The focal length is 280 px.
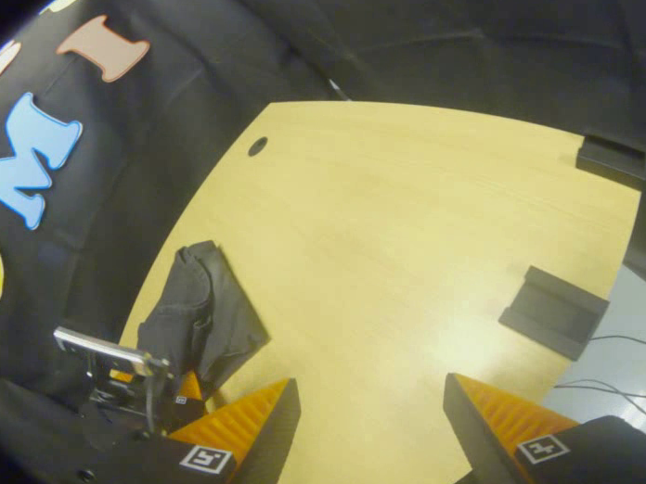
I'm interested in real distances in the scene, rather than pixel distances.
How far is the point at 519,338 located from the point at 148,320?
46.0cm

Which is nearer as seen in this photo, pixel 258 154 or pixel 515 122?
pixel 515 122

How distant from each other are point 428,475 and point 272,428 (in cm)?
19.6

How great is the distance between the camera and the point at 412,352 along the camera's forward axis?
21.7cm

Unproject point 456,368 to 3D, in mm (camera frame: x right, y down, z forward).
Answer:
(107, 117, 189)

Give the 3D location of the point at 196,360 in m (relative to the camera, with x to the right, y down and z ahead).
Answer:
(-0.170, 0.162, 0.299)

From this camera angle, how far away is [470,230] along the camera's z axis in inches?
9.10

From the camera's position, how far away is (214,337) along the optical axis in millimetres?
318

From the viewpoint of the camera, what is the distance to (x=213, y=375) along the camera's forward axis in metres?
0.309

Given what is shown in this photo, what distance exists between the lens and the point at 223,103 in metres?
0.590

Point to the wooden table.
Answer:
(402, 221)

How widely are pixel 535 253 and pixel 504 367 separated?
113mm

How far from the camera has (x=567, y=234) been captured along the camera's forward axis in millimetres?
172

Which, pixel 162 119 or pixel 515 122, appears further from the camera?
pixel 162 119

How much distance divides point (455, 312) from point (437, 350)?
0.132ft

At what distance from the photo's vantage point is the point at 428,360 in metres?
0.206

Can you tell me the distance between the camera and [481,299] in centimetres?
20.1

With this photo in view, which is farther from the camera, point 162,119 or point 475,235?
point 162,119
